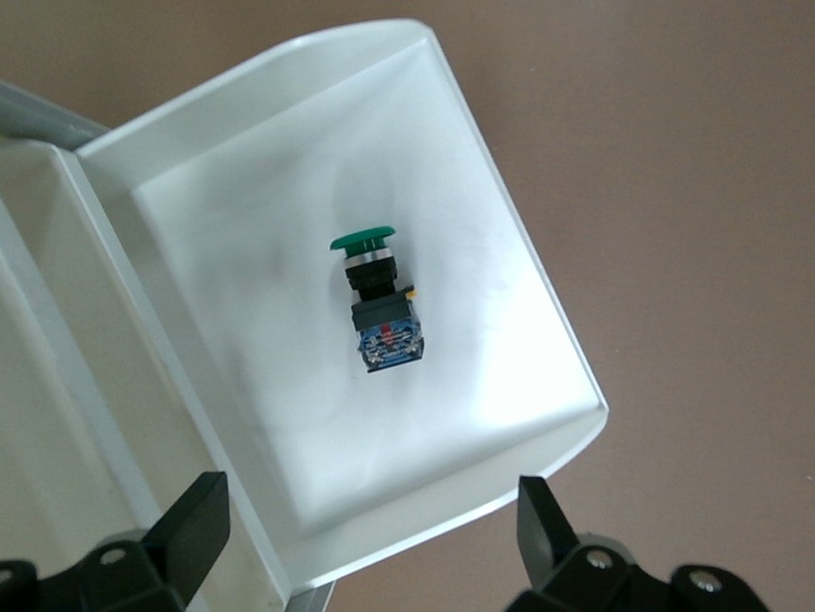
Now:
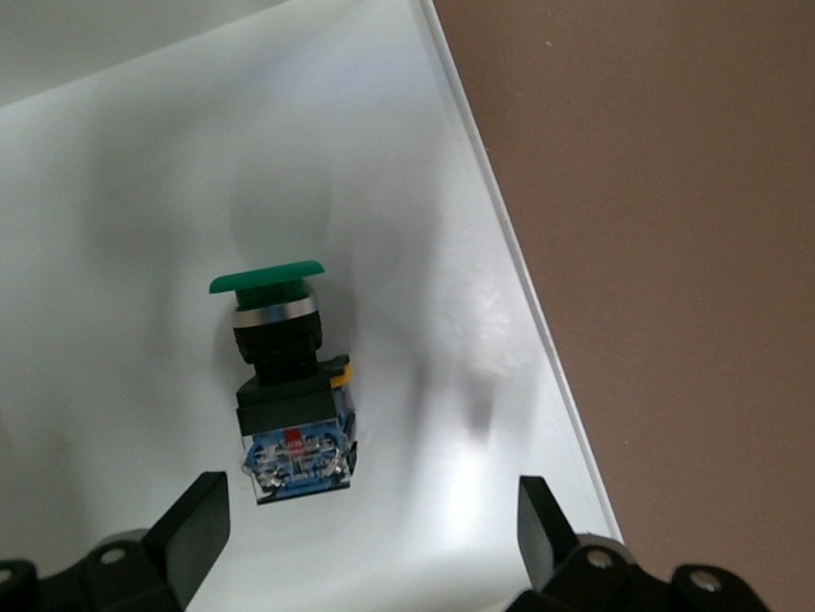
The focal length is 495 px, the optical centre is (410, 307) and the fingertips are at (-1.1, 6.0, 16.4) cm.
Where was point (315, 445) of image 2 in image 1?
[399, 334]
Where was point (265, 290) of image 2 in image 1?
[361, 243]
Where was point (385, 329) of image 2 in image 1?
[434, 266]
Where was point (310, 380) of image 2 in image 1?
[393, 295]
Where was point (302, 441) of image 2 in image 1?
[391, 332]
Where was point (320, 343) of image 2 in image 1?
[396, 276]
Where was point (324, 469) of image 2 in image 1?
[405, 348]
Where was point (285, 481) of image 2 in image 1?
[383, 357]
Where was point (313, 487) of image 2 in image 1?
[400, 360]
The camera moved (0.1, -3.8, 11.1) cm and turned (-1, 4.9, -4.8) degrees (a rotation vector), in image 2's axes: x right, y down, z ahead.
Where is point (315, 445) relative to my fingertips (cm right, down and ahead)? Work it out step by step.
In image 1: (399, 334)
Lens distortion: small
Corrected for the turn = (399, 334) rotated by (1, -4.9, 4.8) degrees = (355, 323)
Disparity in y = 323 - 445 = -122 px
Pixels from centre = 323 - 307 = 16 px
Depth = (focal length * move down - pixels from centre * move ahead) / disparity = (495 * (-3.8) - 16 * 11.1) / (-122) = (-1881 - 177.6) / (-122) = -2058.6 / (-122) = 16.9 cm
Right of the camera = (x - centre x) * depth / focal length = (315 - 410) * 16.9 / 495 = -3.2 cm
Down from the camera = (y - centre y) * depth / focal length = (445 - 307) * 16.9 / 495 = 4.7 cm
From the fingertips = (right, down, depth) - fingertips = (-3.2, 4.7, 16.9) - (-1.1, 6.0, 16.4) = (-2.1, -1.3, 0.5) cm
If I closed now, would that point be between the fingertips? maybe
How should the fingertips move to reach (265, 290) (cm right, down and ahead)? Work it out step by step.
In image 1: (361, 243)
Lens distortion: small
Corrected for the turn = (361, 243) rotated by (1, -4.9, 4.8) degrees = (324, 228)
Disparity in y = 228 - 290 = -62 px
Pixels from centre = 228 - 307 = -79 px
Depth = (focal length * move down - pixels from centre * move ahead) / disparity = (495 * (-3.8) - (-79) * 11.1) / (-62) = (-1881 - (-876.9)) / (-62) = -1004.1 / (-62) = 16.2 cm
Right of the camera = (x - centre x) * depth / focal length = (265 - 410) * 16.2 / 495 = -4.7 cm
Down from the camera = (y - centre y) * depth / focal length = (290 - 307) * 16.2 / 495 = -0.6 cm
From the fingertips = (right, down, depth) - fingertips = (-4.7, -0.6, 16.2) - (-1.1, 6.0, 16.4) = (-3.6, -6.6, -0.2) cm
If I closed now, would that point be between the fingertips? no
